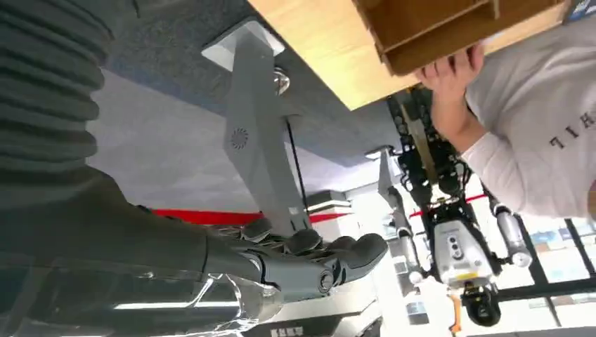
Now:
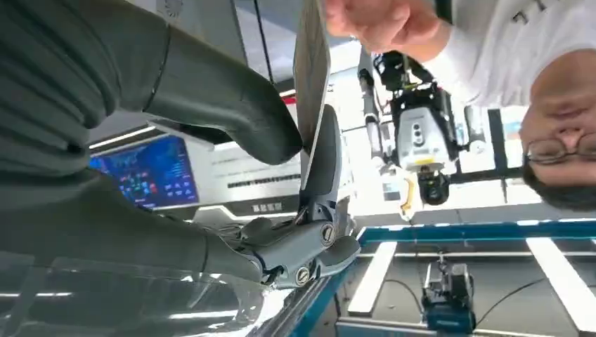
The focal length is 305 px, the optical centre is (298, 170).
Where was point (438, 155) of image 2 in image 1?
[481, 269]
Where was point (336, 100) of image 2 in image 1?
[355, 215]
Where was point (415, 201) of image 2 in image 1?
[464, 321]
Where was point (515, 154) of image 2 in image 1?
[552, 266]
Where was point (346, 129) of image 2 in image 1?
hidden
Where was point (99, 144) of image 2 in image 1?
hidden
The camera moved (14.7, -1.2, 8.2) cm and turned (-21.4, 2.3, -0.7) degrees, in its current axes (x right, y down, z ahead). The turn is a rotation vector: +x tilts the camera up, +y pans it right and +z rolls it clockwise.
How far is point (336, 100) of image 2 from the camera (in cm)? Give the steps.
In image 1: (355, 215)
Lens distortion: small
With the camera's turn undone = (355, 215) rotated by (21.4, -2.3, 0.7) degrees = (343, 100)
Disparity in x = 343 − 336 = 7 px, too small to triangulate
Estimated depth ≈ 595.9 cm
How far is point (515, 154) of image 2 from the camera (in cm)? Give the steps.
In image 1: (552, 266)
Lens distortion: small
With the camera's turn undone = (552, 266) rotated by (21.4, -2.3, 0.7) degrees = (521, 151)
Disparity in x = 521 − 515 = 6 px, too small to triangulate
Estimated depth ≈ 478.4 cm
